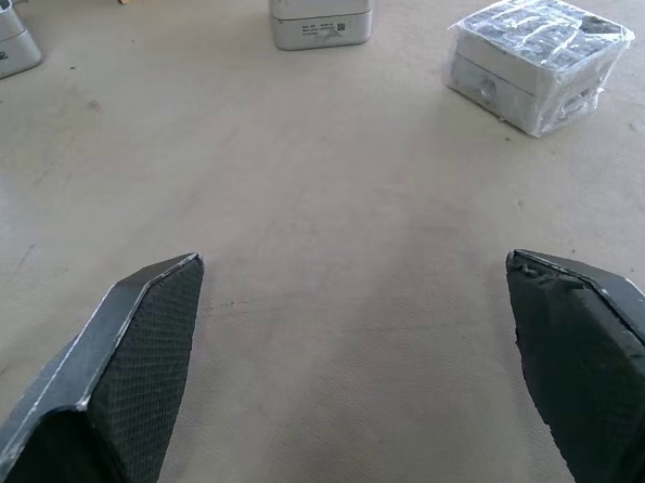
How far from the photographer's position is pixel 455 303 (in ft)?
0.358

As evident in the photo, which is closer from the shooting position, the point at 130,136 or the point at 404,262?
the point at 404,262

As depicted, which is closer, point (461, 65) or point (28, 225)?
point (28, 225)

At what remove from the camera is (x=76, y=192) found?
128mm

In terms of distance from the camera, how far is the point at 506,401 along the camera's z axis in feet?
0.310

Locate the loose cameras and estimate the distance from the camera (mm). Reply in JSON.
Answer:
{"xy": [321, 9], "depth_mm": 164}

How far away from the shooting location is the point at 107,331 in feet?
0.207

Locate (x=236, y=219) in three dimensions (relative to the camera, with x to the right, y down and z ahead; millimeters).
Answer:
(-25, -7, 125)

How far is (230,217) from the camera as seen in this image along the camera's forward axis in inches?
4.95

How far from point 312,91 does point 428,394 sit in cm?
11.7

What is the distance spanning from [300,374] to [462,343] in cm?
3.9

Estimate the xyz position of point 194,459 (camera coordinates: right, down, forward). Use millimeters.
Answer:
(-26, 45, 87)

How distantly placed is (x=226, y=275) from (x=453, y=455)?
68 mm

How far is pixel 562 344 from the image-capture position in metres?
0.075

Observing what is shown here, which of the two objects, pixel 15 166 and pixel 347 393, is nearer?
pixel 347 393

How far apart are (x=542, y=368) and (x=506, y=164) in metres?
0.081

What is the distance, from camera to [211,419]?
3.61 inches

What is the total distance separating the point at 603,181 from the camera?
0.450ft
